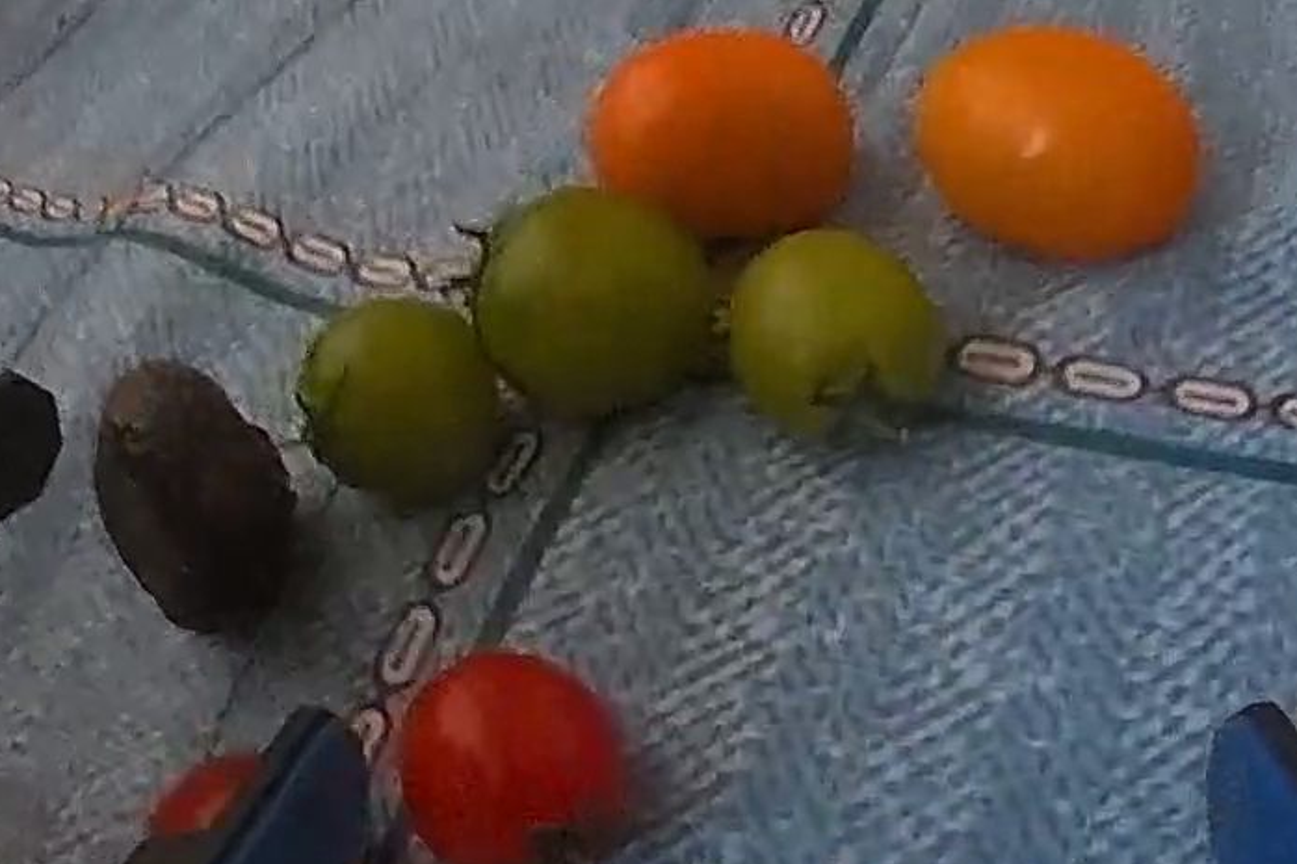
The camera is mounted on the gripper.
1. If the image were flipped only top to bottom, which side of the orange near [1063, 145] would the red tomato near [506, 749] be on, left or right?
left
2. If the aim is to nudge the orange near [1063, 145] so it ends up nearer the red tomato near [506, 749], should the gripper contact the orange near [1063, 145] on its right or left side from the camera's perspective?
right
